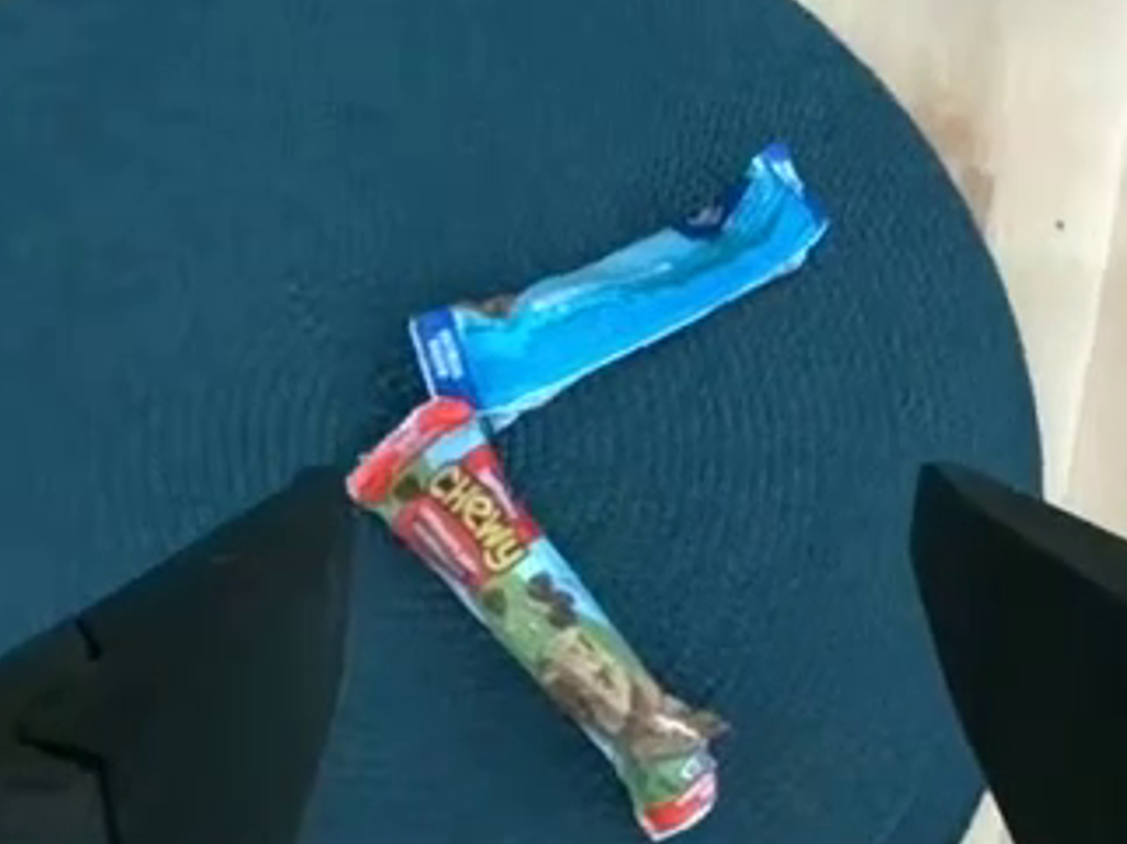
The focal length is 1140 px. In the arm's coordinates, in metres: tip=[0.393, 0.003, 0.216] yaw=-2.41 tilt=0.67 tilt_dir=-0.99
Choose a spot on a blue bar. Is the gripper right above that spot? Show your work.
Blue bar: pixel (614, 306)
Where the gripper would land: (501, 628)
Gap right in the picture ≈ 0.030 m
Gap up in the picture ≈ 0.089 m
Picture right, in the arm's axes = (cos(yaw), sin(yaw)) = (cos(-2.41), sin(-2.41)) = (-0.744, -0.668)
Picture up, in the arm's axes = (-sin(yaw), cos(yaw)) = (0.668, -0.744)
Move = gap right × picture right + gap up × picture up = 0.030 × (-0.744, -0.668) + 0.089 × (0.668, -0.744) = (0.037, -0.086) m
Target = tip + move = (0.393, 0.003) + (0.037, -0.086) = (0.430, -0.083) m
Distance to move = √(0.037² + (-0.086)²) = 0.094 m
Lined up (within 0.02 m)? 0.094 ≥ 0.02, so no
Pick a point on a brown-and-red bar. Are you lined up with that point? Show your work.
Brown-and-red bar: pixel (540, 611)
Where the gripper would land: (501, 628)
Gap right in the picture ≈ 0.009 m
Gap up in the picture ≈ 0.004 m
Picture right, in the arm's axes = (cos(yaw), sin(yaw)) = (cos(-2.41), sin(-2.41)) = (-0.744, -0.668)
Picture up, in the arm's axes = (-sin(yaw), cos(yaw)) = (0.668, -0.744)
Move = gap right × picture right + gap up × picture up = 0.009 × (-0.744, -0.668) + 0.004 × (0.668, -0.744) = (-0.004, -0.009) m
Target = tip + move = (0.393, 0.003) + (-0.004, -0.009) = (0.389, -0.006) m
Distance to move = √((-0.004)² + (-0.009)²) = 0.010 m
Lined up (within 0.02 m)? 0.010 < 0.02, so yes
